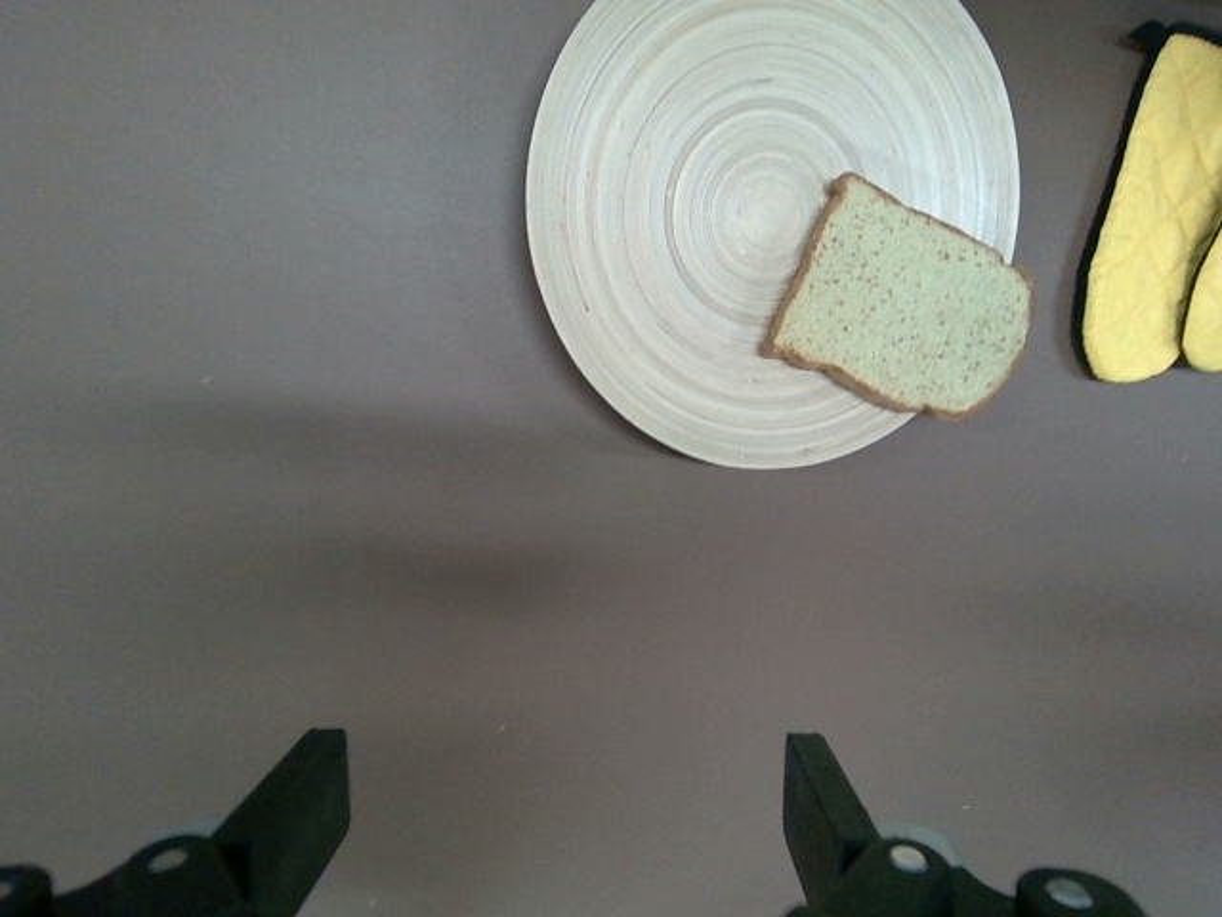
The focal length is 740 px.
Report the vector from the camera to the bread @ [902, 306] as three numbers in cm, with axes x right, y down, z forward. (17.2, -9.7, 44.4)
